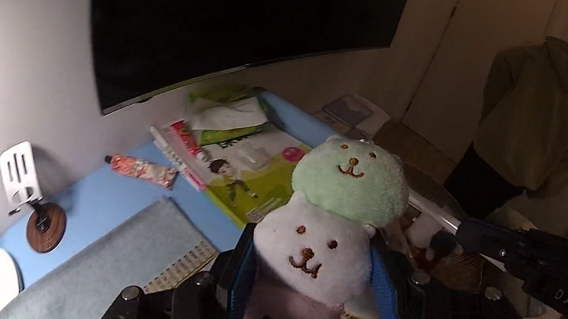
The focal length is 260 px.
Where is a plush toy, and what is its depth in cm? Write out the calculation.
Pixel: (349, 178)
Edge pixels: (302, 158), (407, 199)
Apparent span = √((407 − 302)² + (199 − 158)²) = 113 px
Real span ≈ 5.4 cm
Depth = focal length × real span ÷ apparent span = 260 × 5.4 ÷ 113 = 12.4 cm
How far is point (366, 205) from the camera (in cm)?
11.1
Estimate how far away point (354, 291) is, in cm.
9.4
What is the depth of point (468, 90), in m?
1.779
